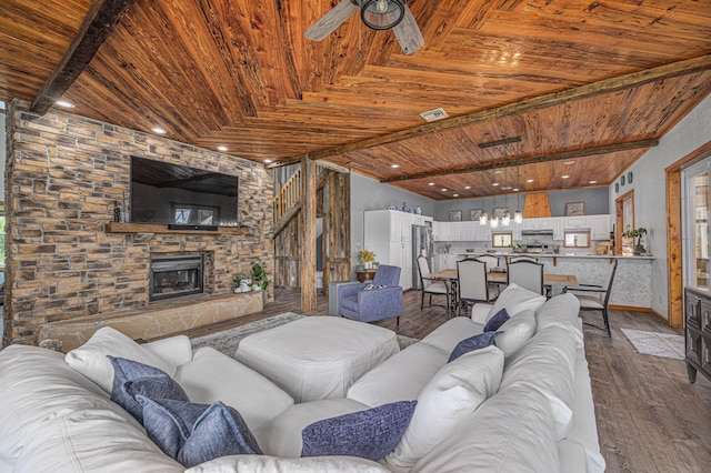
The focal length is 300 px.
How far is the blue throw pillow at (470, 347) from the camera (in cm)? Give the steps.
Edges: (451, 352), (501, 333)
Real size ≈ 28.0 cm
Size in pixels = √((501 − 451)² + (352 − 333)²) = 53 px
Distance = focal length × real size / size in pixels = 300 × 28.0 / 53 = 158.5 cm
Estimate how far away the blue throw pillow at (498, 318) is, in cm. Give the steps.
Edges: (483, 331), (506, 310)
Real size ≈ 23.0 cm
Size in pixels = √((506 − 483)² + (331 − 310)²) = 31 px
Distance = focal length × real size / size in pixels = 300 × 23.0 / 31 = 222.6 cm
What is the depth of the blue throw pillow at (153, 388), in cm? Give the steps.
Edges: (107, 357), (188, 401)
Real size ≈ 34.5 cm
Size in pixels = √((188 − 107)² + (401 − 357)²) = 92 px
Distance = focal length × real size / size in pixels = 300 × 34.5 / 92 = 112.5 cm
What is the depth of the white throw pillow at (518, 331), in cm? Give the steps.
Edges: (496, 346), (534, 313)
Real size ≈ 28.9 cm
Size in pixels = √((534 − 496)² + (346 − 313)²) = 50 px
Distance = focal length × real size / size in pixels = 300 × 28.9 / 50 = 173.4 cm
